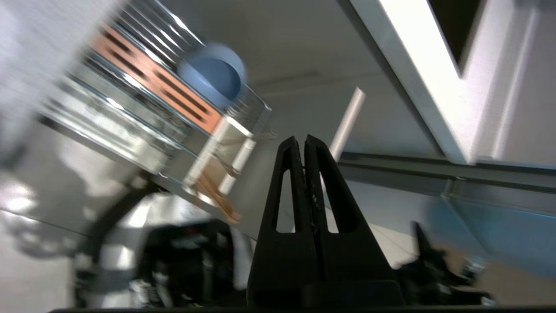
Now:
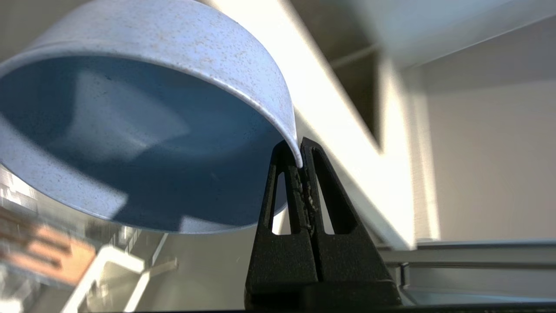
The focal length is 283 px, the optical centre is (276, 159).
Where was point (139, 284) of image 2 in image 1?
[245, 144]
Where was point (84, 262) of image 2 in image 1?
[215, 119]
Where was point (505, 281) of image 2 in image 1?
[553, 202]
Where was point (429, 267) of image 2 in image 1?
[482, 183]
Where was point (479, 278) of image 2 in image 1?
[527, 198]
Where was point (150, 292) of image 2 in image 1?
[252, 152]
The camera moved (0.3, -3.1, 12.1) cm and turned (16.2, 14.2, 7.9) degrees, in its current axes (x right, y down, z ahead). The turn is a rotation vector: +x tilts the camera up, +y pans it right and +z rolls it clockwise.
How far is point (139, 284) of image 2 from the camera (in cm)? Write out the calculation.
Match in image 1: (245, 144)
Lens distortion: small
Without the rotation = (245, 144) rotated by (-16.2, -14.2, -7.9) degrees = (172, 237)
Disparity in y = 237 - 284 = -47 px
Pixels from centre = 237 - 159 = 78 px
Depth = (focal length * move down - pixels from centre * move ahead) / disparity = (283 * (-3.1) - 78 * 12.1) / (-47) = (-877.3 - 943.8) / (-47) = -1821.1 / (-47) = 38.7 cm
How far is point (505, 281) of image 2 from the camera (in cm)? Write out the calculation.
Match in image 1: (553, 202)
Lens distortion: small
Without the rotation = (553, 202) rotated by (-16.2, -14.2, -7.9) degrees = (460, 243)
Disparity in x = 460 - 505 = -45 px
Pixels from centre = 460 - 276 = 184 px
Depth = (focal length * move right - pixels from centre * move ahead) / disparity = (283 * 0.3 - 184 * 12.1) / (-45) = (84.9 - 2226.4) / (-45) = -2141.5 / (-45) = 47.6 cm
